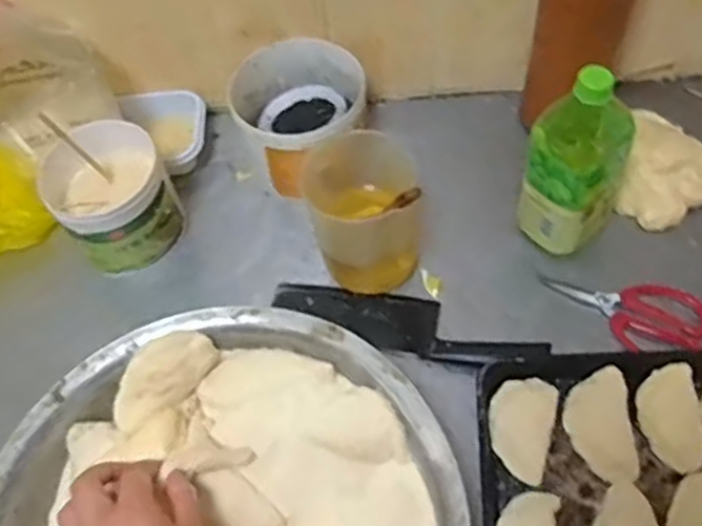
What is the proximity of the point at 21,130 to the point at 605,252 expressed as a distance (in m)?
0.67

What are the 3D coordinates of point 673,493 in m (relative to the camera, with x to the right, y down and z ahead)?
(0.279, 0.198, 0.665)

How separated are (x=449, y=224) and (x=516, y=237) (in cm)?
7.5

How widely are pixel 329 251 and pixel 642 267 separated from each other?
0.34 m

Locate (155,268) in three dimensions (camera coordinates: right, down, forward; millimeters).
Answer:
(-216, 3, 853)

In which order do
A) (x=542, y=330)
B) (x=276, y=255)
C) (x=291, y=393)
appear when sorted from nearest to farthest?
1. (x=291, y=393)
2. (x=542, y=330)
3. (x=276, y=255)

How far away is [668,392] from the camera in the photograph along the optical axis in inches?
27.64

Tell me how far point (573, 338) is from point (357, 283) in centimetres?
22.4

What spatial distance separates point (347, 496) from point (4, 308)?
17.79 inches

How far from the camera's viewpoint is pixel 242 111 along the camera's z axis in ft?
2.87

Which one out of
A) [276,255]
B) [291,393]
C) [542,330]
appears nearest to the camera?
[291,393]

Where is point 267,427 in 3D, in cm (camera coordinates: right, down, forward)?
(-6.8, 13.3, 64.3)

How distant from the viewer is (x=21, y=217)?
84.4 cm

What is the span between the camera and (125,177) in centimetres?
82.2

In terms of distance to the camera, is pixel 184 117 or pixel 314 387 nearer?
pixel 314 387

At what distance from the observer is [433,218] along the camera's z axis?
827 mm

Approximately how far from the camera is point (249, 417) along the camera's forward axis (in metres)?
0.65

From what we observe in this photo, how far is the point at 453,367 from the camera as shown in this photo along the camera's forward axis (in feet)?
2.44

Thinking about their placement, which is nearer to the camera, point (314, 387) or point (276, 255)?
point (314, 387)

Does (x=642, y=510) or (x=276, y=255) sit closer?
(x=642, y=510)

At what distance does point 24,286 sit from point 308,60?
1.324ft

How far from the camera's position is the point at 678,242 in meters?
0.81

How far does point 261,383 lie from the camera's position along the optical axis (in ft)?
2.16
